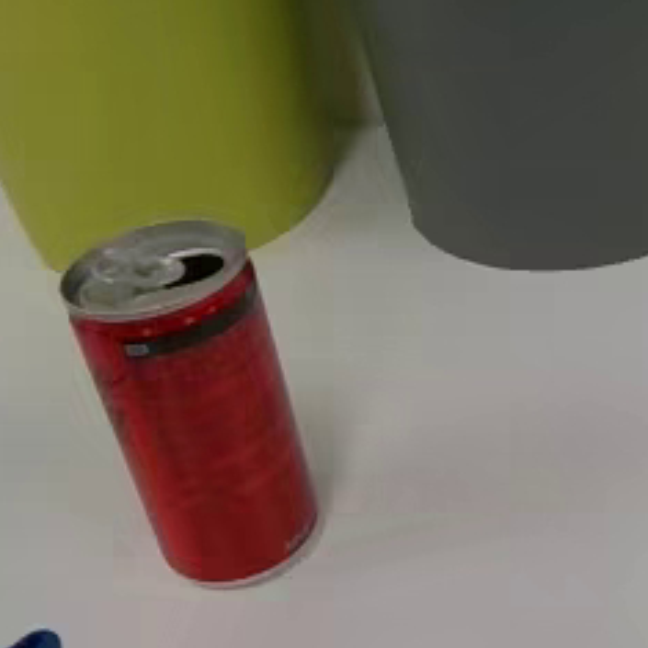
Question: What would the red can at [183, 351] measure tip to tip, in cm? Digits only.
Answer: 11.0

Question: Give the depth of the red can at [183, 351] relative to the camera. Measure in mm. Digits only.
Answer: 286

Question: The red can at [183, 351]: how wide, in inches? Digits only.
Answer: 1.9

